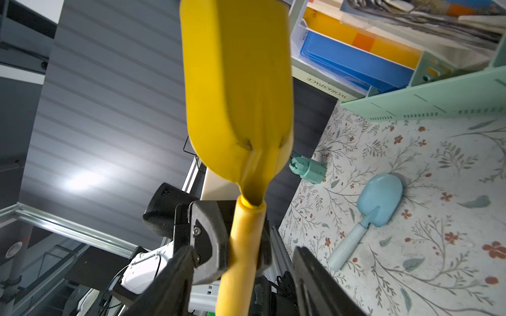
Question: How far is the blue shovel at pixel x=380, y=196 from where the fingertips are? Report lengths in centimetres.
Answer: 33.0 centimetres

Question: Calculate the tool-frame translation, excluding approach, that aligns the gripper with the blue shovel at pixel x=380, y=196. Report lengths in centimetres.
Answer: right: 24.1 centimetres, down: 11.7 centimetres

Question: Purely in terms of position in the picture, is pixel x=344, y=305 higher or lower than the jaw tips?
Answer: lower

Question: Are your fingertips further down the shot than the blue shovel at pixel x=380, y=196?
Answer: yes

